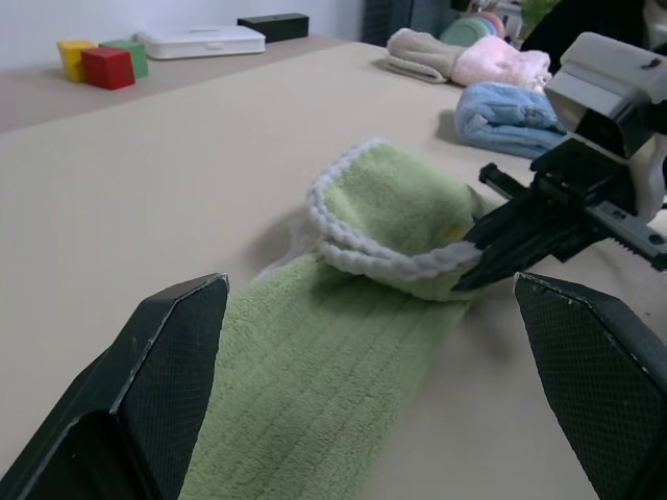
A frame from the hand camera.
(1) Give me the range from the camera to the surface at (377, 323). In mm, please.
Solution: 206 millimetres
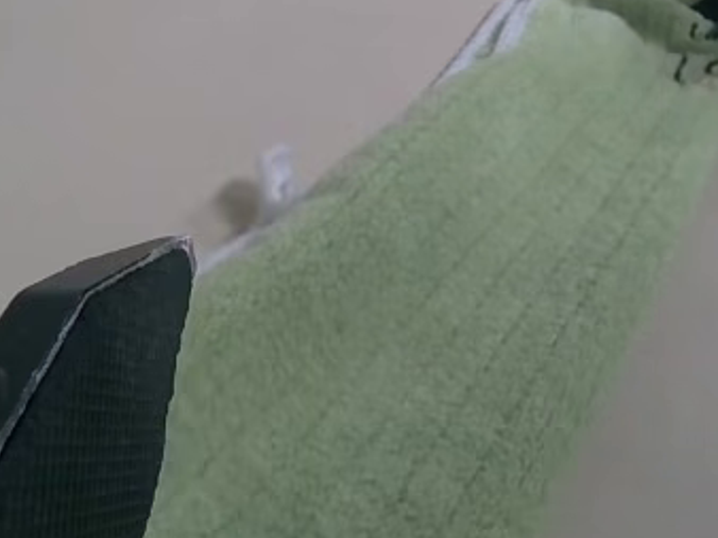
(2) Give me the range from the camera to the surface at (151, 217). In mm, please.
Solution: 234 millimetres
